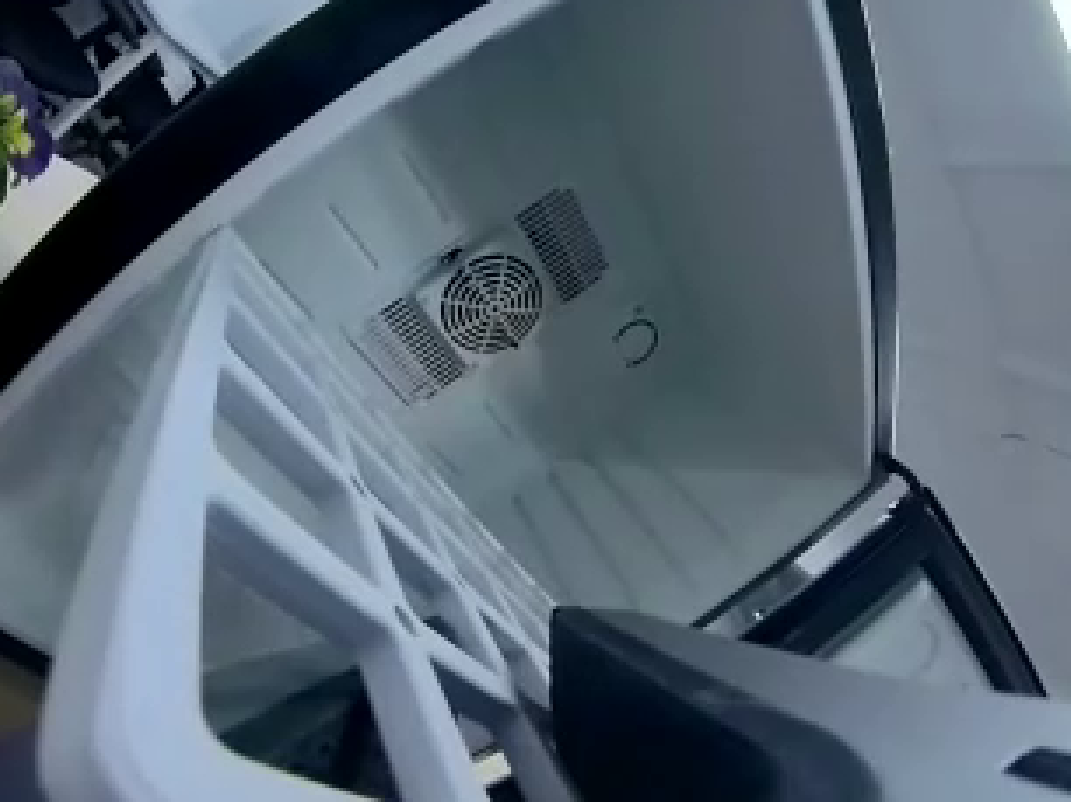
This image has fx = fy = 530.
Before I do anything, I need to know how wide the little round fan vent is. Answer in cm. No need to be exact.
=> Something like 8 centimeters.
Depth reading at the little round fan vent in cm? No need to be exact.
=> 40 centimeters, roughly.
